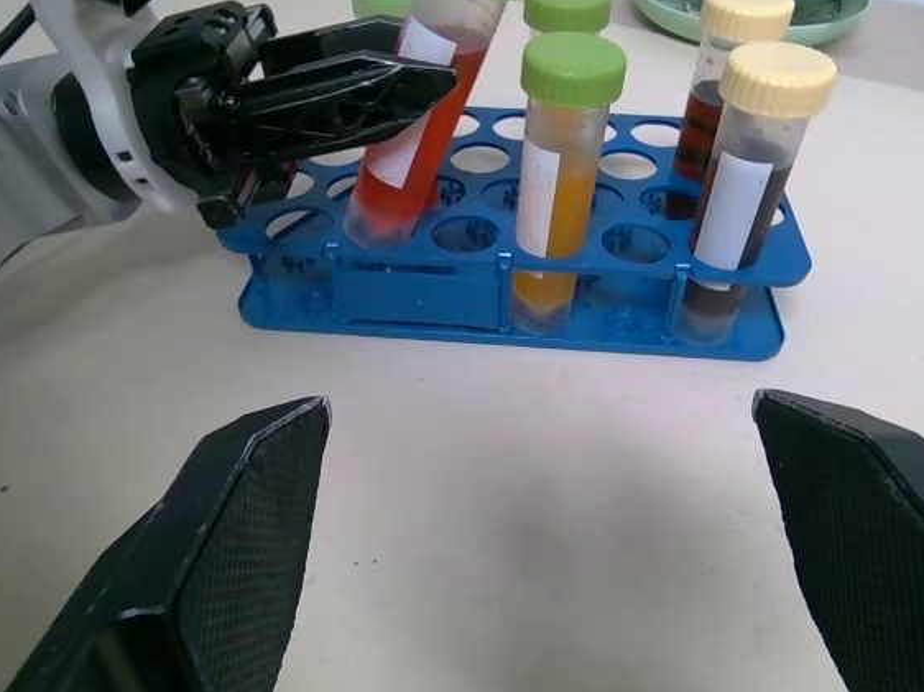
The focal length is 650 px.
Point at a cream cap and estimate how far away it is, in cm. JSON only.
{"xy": [778, 81], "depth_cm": 20.0}
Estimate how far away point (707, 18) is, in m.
0.251
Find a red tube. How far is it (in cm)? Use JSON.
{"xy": [413, 129], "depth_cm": 22.3}
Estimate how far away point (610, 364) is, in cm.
27.6
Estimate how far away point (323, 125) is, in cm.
20.9
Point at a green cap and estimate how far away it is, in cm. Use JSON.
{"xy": [572, 71], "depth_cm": 19.9}
